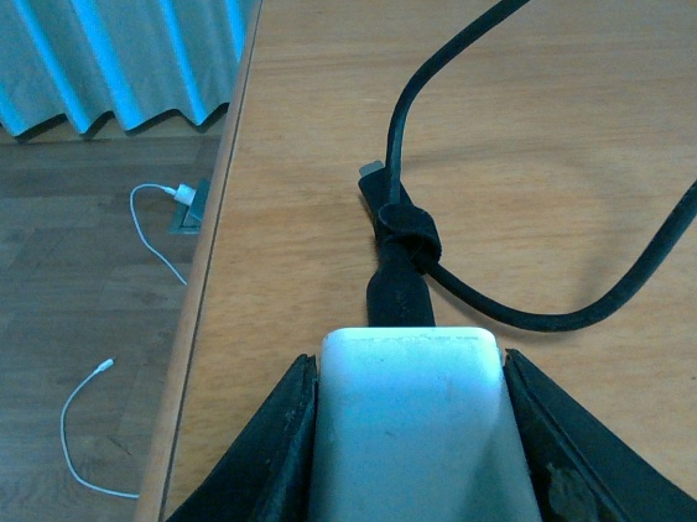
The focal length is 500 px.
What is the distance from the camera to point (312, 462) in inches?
3.25

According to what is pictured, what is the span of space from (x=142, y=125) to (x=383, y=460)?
1.336 m

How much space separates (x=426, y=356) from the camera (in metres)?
0.091

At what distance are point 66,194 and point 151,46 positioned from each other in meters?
0.381

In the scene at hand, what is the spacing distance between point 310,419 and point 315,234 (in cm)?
8.8

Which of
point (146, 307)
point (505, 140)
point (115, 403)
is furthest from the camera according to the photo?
point (146, 307)

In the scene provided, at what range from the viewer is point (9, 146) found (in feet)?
3.982

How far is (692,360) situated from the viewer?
123mm

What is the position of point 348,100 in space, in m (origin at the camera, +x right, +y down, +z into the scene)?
(0.000, -0.075, 0.235)

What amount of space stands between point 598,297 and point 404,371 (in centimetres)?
7.9

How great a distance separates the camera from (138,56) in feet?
3.715

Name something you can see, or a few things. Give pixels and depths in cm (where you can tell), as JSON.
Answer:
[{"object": "small white rectangular charger", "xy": [411, 470], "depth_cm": 7.7}, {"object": "thin black looping cable", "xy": [504, 309]}]

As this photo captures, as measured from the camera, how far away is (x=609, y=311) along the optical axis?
0.127 meters

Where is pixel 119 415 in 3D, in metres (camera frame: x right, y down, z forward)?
(-0.326, 0.220, 0.696)

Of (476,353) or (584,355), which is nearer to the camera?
(476,353)

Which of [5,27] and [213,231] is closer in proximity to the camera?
[213,231]

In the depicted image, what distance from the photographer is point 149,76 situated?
1.170 m

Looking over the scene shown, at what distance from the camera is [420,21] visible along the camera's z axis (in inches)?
12.26
